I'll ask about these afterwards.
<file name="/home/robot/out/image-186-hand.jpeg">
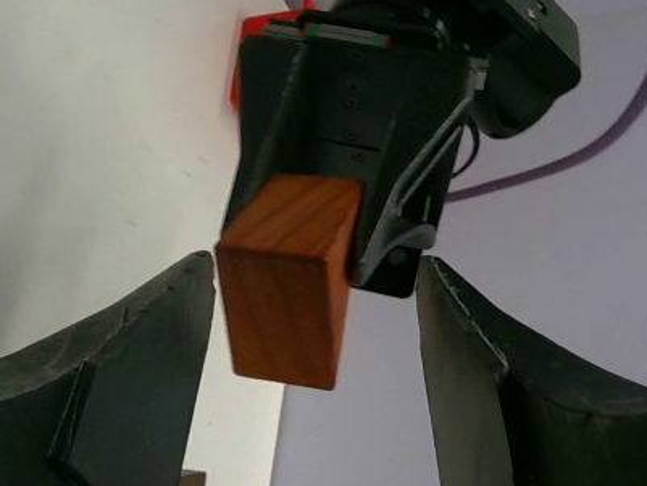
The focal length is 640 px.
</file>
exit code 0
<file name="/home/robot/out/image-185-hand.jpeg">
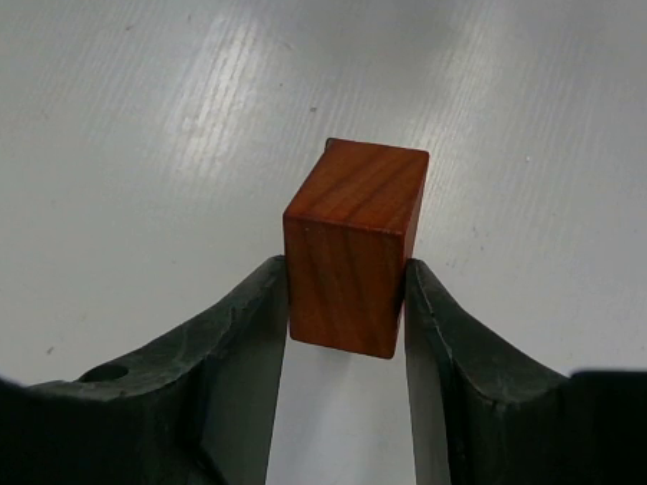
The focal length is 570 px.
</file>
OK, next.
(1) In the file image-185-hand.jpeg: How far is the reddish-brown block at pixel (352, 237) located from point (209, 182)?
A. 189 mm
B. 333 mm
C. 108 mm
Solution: A
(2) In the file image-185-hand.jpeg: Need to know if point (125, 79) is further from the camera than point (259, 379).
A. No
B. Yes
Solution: B
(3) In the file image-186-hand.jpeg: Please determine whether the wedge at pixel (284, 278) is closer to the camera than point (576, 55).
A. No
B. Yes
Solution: B
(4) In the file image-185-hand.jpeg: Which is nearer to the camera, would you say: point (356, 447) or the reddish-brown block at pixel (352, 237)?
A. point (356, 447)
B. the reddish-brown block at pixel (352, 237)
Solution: B
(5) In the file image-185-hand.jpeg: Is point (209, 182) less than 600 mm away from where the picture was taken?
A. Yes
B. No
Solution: A
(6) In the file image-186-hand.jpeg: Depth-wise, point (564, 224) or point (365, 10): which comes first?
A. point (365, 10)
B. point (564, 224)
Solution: A
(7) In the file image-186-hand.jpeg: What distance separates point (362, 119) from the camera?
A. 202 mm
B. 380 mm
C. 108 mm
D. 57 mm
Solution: A
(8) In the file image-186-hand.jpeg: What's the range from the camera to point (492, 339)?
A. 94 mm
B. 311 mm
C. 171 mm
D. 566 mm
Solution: A
